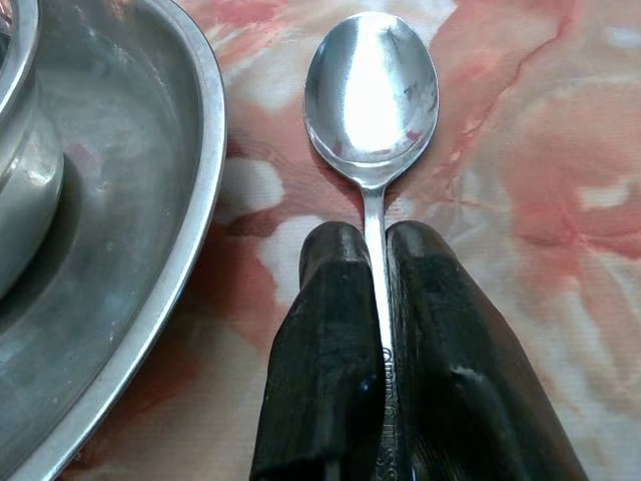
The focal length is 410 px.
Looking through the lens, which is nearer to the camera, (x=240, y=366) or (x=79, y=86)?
(x=240, y=366)

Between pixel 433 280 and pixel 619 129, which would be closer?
pixel 433 280

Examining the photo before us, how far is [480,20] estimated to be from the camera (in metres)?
0.14

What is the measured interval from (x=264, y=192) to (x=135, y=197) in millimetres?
38

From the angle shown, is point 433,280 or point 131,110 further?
point 131,110

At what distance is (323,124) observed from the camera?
11.9 cm

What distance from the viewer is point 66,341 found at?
10.0 centimetres

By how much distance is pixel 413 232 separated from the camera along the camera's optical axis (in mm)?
84

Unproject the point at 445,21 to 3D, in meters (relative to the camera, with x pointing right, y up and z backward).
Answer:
(0.042, 0.073, -0.138)

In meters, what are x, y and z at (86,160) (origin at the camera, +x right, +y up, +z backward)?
(-0.073, 0.024, -0.126)

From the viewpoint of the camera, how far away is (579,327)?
0.09 m

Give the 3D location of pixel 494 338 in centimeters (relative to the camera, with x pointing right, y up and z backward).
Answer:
(2.5, -1.5, -6.0)

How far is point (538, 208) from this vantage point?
107mm

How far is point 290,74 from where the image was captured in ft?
0.44

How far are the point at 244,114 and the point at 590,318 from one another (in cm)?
10.9

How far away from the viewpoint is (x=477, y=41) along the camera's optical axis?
13.4cm

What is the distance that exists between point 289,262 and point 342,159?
0.03m

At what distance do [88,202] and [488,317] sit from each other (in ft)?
0.37

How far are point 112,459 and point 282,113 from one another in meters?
0.10

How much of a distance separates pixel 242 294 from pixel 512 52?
4.48 inches

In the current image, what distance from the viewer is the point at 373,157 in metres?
0.12
